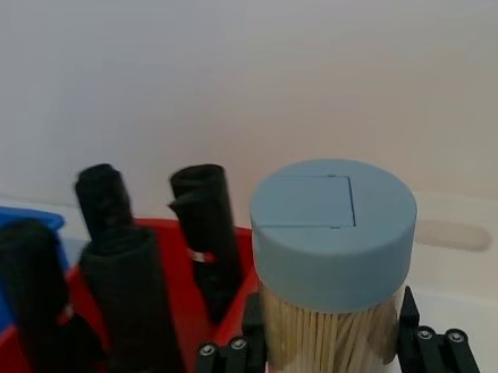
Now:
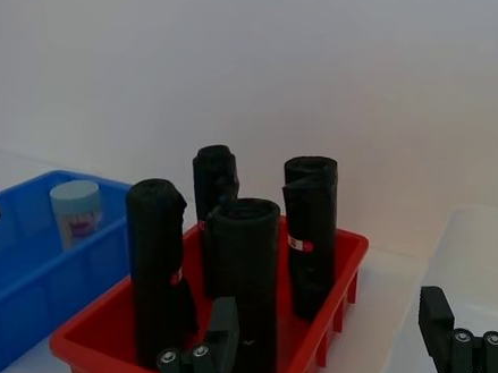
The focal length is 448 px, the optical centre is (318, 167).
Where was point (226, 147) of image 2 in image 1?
[109, 166]
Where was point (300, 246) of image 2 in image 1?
[200, 258]
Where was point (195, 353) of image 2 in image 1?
on the gripper
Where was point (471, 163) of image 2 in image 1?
[371, 144]
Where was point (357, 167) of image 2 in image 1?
[263, 159]
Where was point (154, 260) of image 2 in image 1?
[34, 305]
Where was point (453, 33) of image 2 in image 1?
[334, 16]
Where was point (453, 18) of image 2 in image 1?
[332, 0]
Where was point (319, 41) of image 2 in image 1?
[201, 34]
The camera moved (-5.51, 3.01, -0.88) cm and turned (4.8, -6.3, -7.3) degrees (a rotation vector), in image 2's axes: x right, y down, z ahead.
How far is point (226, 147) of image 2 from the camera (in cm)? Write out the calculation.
In image 1: (109, 166)
Lens distortion: small
With the camera's turn undone = (109, 166) rotated by (-4.8, 6.3, 7.3) degrees = (165, 180)
Shift in x = 165 - 226 = -61 px
Pixels from centre = 165 - 318 = -153 px
Depth = (focal length * move right - pixels from centre * move ahead) / shift = (448 * (-5.51) - (-153) * (-0.88)) / (-61) = (-2468.48 - 134.64) / (-61) = -2603.12 / (-61) = 42.7 cm
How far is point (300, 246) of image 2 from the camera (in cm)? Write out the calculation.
In image 1: (200, 258)
Lens distortion: small
With the camera's turn undone = (200, 258) rotated by (-4.8, 6.3, 7.3) degrees = (237, 282)
Shift in x = 237 - 300 = -63 px
Pixels from centre = 237 - 318 = -81 px
Depth = (focal length * move right - pixels from centre * move ahead) / shift = (448 * (-5.51) - (-81) * (-0.88)) / (-63) = (-2468.48 - 71.28) / (-63) = -2539.76 / (-63) = 40.3 cm
